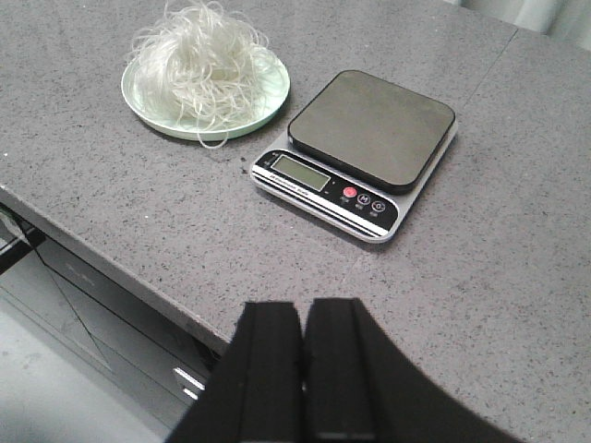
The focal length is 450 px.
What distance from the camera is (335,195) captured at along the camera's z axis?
1.343ft

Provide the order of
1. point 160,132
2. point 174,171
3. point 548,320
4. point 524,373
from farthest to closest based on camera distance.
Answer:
point 160,132, point 174,171, point 548,320, point 524,373

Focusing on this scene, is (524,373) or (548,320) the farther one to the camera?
(548,320)

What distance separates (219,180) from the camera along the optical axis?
1.444 ft

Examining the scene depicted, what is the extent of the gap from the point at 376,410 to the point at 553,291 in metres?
0.376

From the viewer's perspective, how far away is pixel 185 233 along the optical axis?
39.7cm

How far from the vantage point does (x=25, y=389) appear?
1111 mm

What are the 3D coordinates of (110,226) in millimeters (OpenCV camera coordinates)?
(-158, 14, 396)

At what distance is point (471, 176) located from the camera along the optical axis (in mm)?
470

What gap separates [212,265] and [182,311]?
0.046 meters

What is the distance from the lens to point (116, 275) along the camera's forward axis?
1.262 feet

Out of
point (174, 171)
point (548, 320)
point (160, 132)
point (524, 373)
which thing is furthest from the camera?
point (160, 132)

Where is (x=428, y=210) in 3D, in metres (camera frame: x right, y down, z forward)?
(0.130, 0.000, 0.435)

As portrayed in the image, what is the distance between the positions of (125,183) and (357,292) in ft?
0.779

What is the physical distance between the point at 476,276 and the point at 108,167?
35.3 cm

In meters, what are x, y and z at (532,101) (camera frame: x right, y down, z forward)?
(0.295, -0.134, 0.564)

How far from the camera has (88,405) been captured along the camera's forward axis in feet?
3.607

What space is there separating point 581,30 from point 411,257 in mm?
509

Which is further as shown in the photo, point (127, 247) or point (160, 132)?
point (160, 132)

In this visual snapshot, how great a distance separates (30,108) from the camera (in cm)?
48.8

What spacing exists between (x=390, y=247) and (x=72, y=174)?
302 mm

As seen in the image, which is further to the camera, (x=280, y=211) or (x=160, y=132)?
(x=160, y=132)

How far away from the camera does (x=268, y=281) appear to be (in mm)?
372
